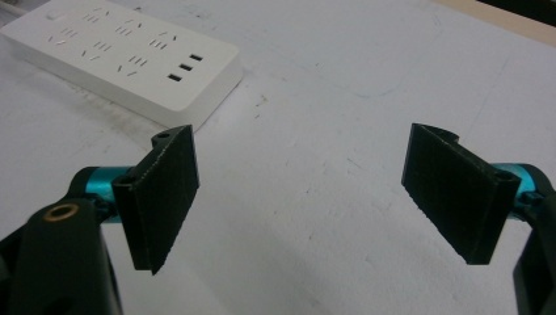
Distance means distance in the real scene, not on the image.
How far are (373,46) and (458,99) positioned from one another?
99 millimetres

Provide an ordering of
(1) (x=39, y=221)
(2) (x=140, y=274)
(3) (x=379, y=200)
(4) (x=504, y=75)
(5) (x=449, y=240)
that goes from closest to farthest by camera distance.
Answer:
1. (1) (x=39, y=221)
2. (5) (x=449, y=240)
3. (2) (x=140, y=274)
4. (3) (x=379, y=200)
5. (4) (x=504, y=75)

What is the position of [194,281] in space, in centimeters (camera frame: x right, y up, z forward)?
(-5.0, -7.5, 17.2)

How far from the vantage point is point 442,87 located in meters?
0.27

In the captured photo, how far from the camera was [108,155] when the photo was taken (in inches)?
8.70

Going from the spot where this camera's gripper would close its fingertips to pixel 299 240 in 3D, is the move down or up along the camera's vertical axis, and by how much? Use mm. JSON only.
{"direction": "down", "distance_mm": 48}

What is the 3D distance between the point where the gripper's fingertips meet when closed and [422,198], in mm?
45

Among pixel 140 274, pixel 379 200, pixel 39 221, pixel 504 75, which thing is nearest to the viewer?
pixel 39 221

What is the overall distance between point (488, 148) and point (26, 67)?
0.42 metres

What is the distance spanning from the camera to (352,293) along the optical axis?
16.9cm

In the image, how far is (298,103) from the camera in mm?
253

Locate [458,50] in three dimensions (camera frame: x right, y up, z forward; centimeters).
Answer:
(18.9, 11.1, 29.6)

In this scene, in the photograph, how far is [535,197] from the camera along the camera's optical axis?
7.4 cm

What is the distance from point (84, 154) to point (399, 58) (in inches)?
11.77

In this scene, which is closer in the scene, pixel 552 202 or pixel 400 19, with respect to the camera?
pixel 552 202

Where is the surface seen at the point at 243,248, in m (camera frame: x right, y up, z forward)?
(-0.022, -0.059, 0.183)

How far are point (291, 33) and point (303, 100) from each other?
101 mm

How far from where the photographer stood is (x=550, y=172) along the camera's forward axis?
0.21 meters

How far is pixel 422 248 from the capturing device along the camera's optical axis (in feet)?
0.60

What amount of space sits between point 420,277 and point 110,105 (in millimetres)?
273

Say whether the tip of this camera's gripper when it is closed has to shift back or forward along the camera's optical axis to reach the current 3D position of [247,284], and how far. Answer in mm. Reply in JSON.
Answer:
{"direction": "forward", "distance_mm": 59}

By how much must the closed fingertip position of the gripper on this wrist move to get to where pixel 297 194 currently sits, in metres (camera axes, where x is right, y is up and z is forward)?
(0.005, -0.020, 0.092)

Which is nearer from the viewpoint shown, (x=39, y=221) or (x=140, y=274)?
(x=39, y=221)

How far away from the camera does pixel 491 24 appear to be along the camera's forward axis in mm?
323

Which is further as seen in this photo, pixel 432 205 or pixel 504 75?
pixel 504 75

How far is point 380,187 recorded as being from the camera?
20.7 cm

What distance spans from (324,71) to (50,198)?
24.7cm
